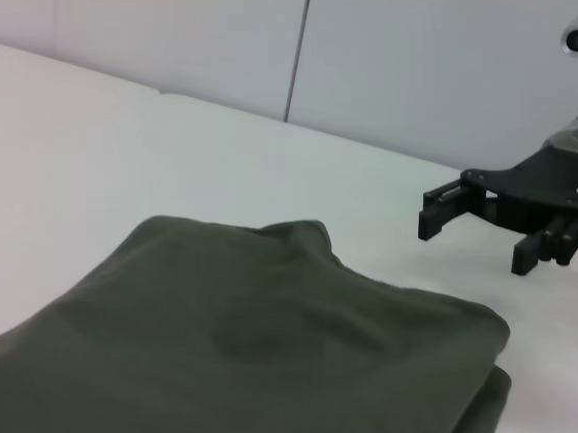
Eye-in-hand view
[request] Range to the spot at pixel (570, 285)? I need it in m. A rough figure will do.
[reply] 0.54 m.
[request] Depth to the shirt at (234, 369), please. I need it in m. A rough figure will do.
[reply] 0.34 m.
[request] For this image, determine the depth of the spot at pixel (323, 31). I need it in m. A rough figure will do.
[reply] 0.80 m.
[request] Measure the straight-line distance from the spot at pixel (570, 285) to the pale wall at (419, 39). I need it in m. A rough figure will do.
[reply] 0.36 m.
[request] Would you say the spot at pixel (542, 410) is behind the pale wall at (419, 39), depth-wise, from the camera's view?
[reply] No.
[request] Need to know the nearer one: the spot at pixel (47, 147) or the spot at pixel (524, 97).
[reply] The spot at pixel (47, 147).
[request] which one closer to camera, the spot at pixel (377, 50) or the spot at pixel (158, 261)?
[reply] The spot at pixel (158, 261).
